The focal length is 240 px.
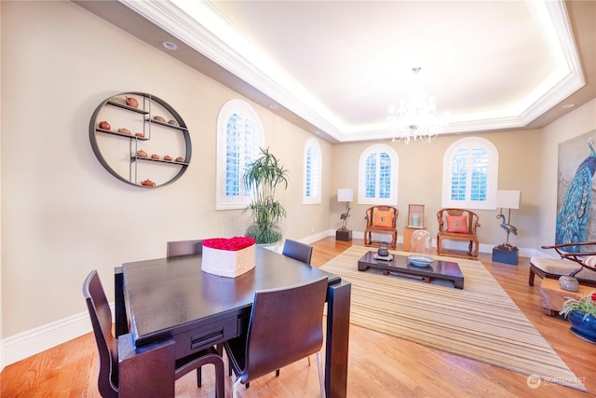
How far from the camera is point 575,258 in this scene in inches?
101

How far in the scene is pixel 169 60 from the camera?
2645 millimetres

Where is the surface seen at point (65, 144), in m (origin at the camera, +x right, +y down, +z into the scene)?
(-1.89, -0.44, 1.94)

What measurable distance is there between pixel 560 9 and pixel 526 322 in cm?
278

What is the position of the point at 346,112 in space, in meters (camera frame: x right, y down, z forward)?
(1.08, -1.92, 5.28)

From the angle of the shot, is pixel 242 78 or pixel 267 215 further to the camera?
pixel 267 215

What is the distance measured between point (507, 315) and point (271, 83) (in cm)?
401

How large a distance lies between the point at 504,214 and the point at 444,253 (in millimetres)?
1652

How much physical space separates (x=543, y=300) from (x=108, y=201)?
4482mm

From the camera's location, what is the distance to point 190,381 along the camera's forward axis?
1612 millimetres

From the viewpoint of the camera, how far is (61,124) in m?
1.91

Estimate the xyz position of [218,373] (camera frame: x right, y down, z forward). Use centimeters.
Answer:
(-37, 81, 111)

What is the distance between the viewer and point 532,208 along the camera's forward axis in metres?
5.00

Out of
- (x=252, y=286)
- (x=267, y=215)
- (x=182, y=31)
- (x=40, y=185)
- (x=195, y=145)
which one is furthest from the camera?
(x=267, y=215)

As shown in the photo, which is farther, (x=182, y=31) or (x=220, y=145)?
(x=220, y=145)

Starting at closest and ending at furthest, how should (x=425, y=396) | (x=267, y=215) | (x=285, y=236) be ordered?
(x=425, y=396)
(x=267, y=215)
(x=285, y=236)

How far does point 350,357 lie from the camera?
188 cm

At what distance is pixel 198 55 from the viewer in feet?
8.50

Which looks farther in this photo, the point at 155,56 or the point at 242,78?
the point at 242,78

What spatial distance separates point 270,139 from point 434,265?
3.35 meters

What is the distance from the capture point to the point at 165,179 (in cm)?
265

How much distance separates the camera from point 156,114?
255 centimetres

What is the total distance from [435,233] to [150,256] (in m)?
5.90
